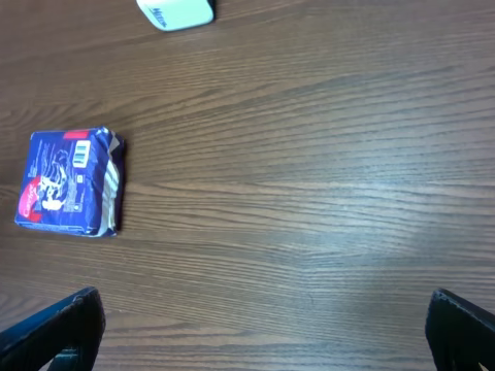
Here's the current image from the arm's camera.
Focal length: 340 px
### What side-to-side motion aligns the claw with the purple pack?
23.2cm to the left

